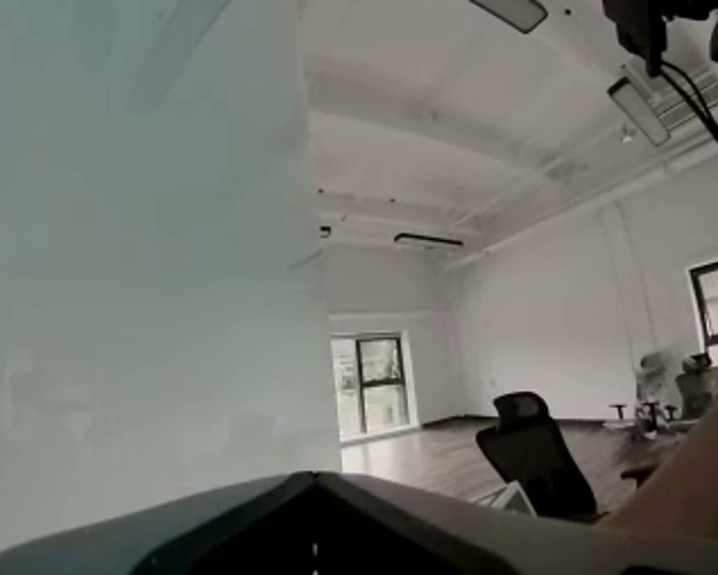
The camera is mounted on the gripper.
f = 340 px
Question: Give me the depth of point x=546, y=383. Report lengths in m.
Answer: roughly 4.317 meters

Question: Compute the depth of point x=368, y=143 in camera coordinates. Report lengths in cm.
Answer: roughly 369.2 centimeters

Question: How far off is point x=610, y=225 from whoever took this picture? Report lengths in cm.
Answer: roughly 391.6 centimeters

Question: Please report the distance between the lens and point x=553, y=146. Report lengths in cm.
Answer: roughly 399.4 centimeters

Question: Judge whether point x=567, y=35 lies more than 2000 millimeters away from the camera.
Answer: yes

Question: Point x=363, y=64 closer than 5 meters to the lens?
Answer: yes

